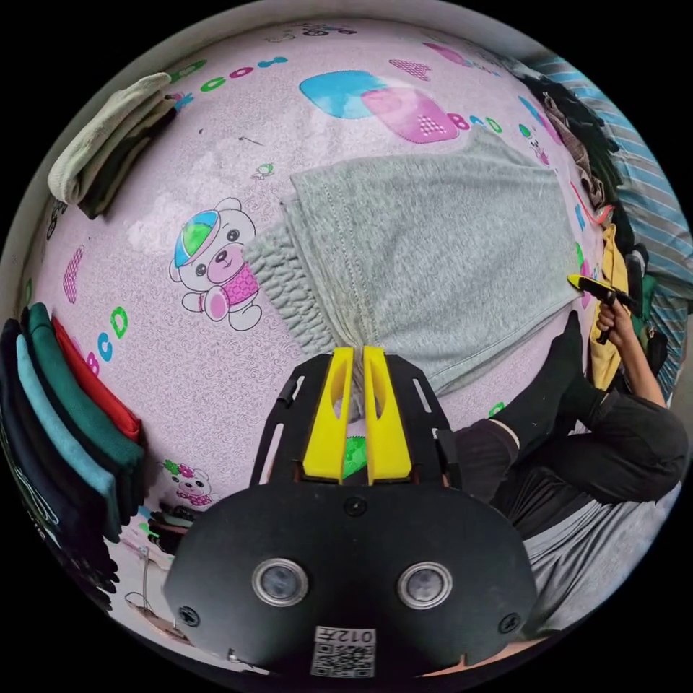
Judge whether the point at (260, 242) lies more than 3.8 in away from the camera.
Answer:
yes
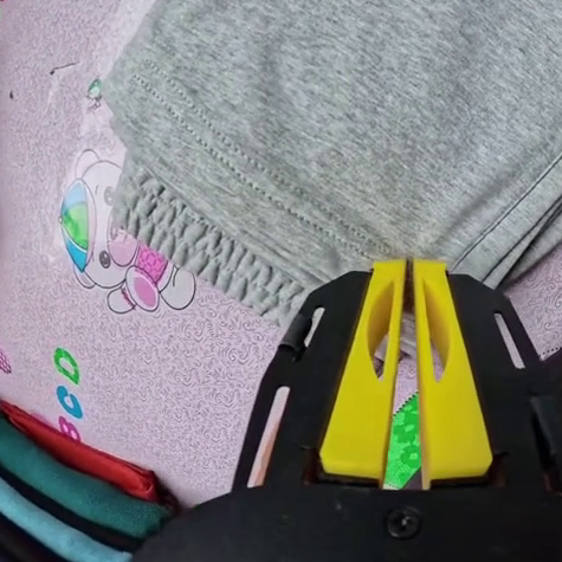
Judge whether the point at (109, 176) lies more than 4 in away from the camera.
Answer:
yes
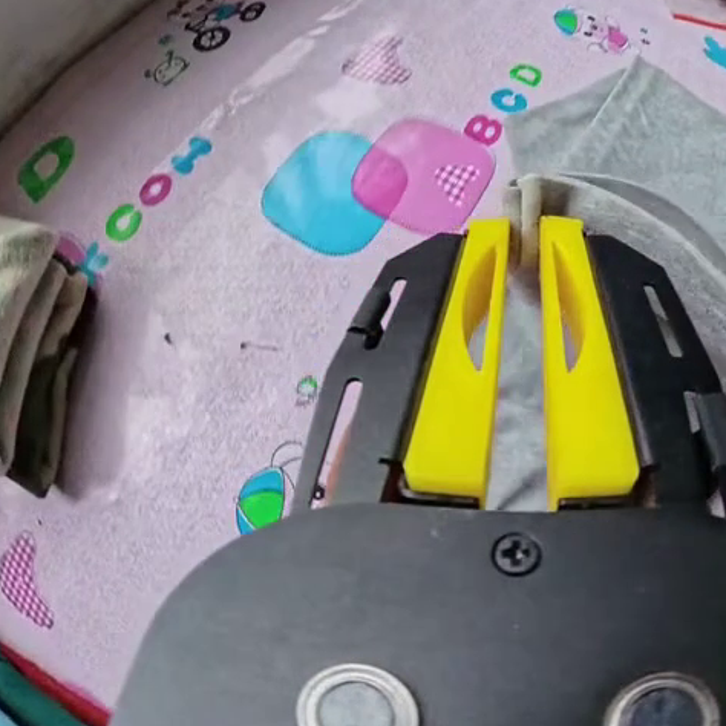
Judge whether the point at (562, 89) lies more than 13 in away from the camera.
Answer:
yes
